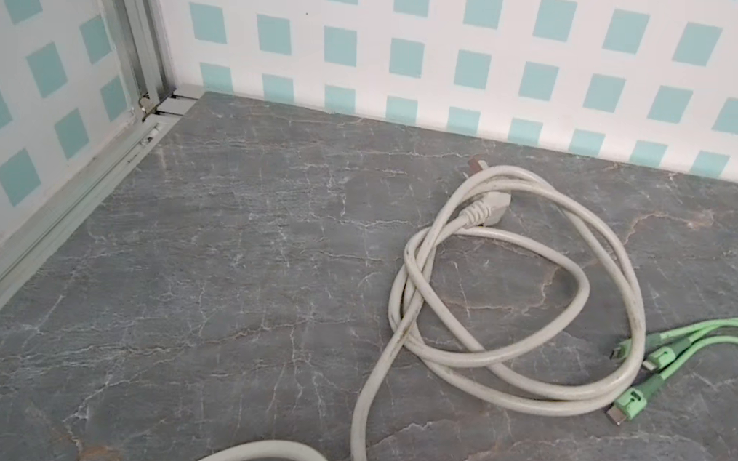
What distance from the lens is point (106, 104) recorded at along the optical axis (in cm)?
46.2

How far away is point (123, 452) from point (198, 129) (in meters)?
0.256

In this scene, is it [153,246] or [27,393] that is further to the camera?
[153,246]

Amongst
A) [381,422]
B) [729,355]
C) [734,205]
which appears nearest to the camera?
[381,422]

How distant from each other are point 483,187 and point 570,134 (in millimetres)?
181

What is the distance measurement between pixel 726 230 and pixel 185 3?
48.6cm

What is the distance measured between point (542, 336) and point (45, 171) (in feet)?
1.261

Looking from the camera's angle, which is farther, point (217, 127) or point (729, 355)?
point (217, 127)

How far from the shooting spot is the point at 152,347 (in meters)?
0.259

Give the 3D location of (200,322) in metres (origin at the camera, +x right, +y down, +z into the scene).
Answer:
(-0.088, 0.047, 0.272)

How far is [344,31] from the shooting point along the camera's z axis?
1.461 ft

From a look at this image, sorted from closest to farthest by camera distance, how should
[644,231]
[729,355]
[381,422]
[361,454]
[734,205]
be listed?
[361,454] → [381,422] → [729,355] → [644,231] → [734,205]

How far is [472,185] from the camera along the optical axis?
0.317 meters

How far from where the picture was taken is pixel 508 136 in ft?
1.531

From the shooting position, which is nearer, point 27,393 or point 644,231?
point 27,393

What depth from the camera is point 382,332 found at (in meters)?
0.268

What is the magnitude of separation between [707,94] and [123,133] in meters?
0.513

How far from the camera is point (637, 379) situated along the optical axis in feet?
0.816

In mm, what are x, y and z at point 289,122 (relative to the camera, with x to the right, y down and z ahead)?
(-63, -85, 429)

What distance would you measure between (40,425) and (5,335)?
0.190 feet

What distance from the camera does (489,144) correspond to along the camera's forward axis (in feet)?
1.381

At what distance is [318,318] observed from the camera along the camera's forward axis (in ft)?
0.902

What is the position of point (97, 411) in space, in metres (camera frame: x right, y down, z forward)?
(-0.121, 0.077, 0.233)
